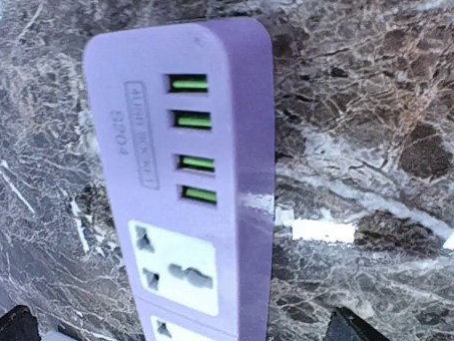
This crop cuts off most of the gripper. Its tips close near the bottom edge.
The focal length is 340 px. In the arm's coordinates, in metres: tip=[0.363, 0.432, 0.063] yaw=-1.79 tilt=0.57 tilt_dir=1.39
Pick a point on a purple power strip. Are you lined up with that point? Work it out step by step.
Purple power strip: pixel (129, 65)
Where the gripper would land: (213, 292)
Offset right in the image ≈ -0.028 m
Offset up in the image ≈ 0.071 m
Image right, in the arm's axes = (cos(yaw), sin(yaw)) = (cos(-1.79), sin(-1.79)) = (-0.217, -0.976)
Image up, in the arm's axes = (-sin(yaw), cos(yaw)) = (0.976, -0.217)
Move = offset right · image right + offset up · image up = -0.028 · (-0.217, -0.976) + 0.071 · (0.976, -0.217) = (0.075, 0.012) m
Goal = tip + move = (0.363, 0.432) + (0.075, 0.012) = (0.438, 0.444) m
Length of the move = √(0.075² + 0.012²) = 0.076 m
Lined up (within 0.02 m)? 0.076 ≥ 0.02, so no
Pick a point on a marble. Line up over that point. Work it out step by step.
Marble: pixel (384, 10)
Where the gripper would land: (213, 292)
Offset right in the image ≈ 0.032 m
Offset up in the image ≈ 0.089 m
Image right, in the arm's axes = (cos(yaw), sin(yaw)) = (cos(-1.79), sin(-1.79)) = (-0.217, -0.976)
Image up, in the arm's axes = (-sin(yaw), cos(yaw)) = (0.976, -0.217)
Move = offset right · image right + offset up · image up = 0.032 · (-0.217, -0.976) + 0.089 · (0.976, -0.217) = (0.080, -0.051) m
Goal = tip + move = (0.363, 0.432) + (0.080, -0.051) = (0.443, 0.381) m
Length of the move = √(0.080² + (-0.051)²) = 0.095 m
Lined up before the move (within 0.02 m)? 0.095 ≥ 0.02, so no
